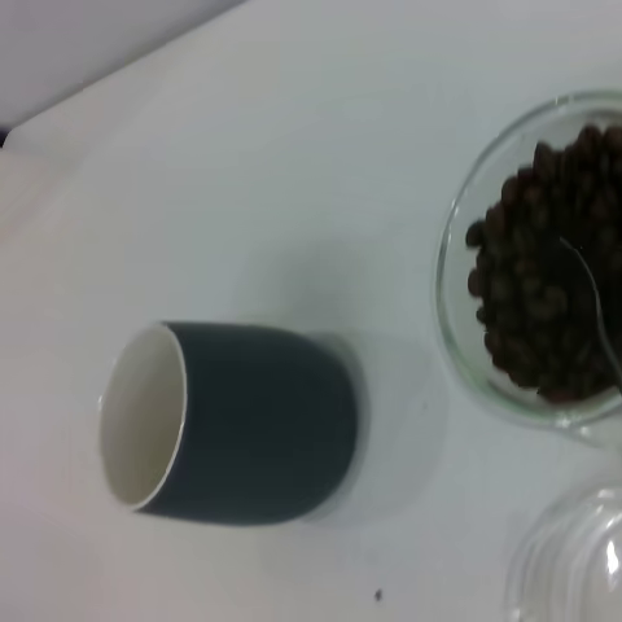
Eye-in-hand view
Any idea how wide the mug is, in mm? 113
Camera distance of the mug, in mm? 312
